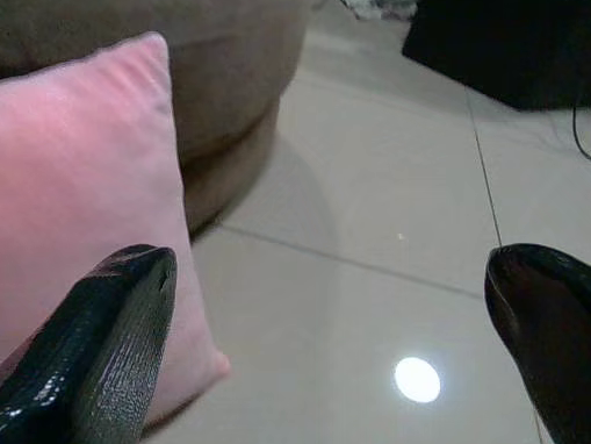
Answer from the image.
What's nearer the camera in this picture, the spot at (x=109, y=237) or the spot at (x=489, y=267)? The spot at (x=489, y=267), by the look of it.
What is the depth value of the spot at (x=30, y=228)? It's about 0.297 metres away.
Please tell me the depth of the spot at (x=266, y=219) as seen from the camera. About 0.782 metres.
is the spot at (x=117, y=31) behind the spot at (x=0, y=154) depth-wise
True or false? True.
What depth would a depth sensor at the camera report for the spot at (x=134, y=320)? 0.077 metres from the camera.
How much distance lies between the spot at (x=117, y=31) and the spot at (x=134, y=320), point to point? Roughly 0.368 metres.
